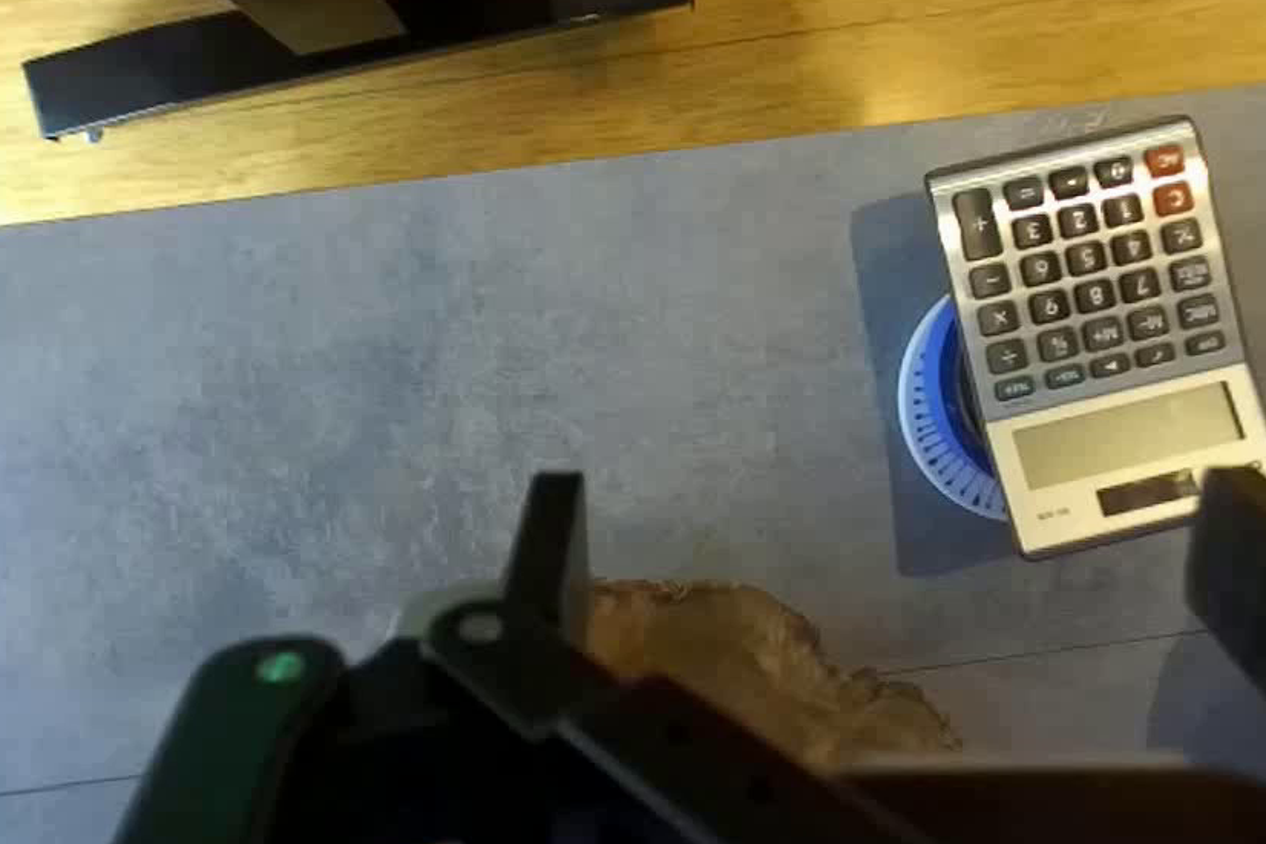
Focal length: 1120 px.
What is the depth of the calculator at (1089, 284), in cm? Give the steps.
True size: about 14.4 cm
Edges: (1055, 145), (1150, 528)
Apparent size = sqrt((1150 - 1055)^2 + (528 - 145)^2) = 395 px
Distance = focal length * true size / apparent size = 1120 * 14.4 / 395 = 40.8 cm
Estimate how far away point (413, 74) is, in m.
1.21
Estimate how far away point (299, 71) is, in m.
1.18
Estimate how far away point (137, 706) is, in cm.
45.6
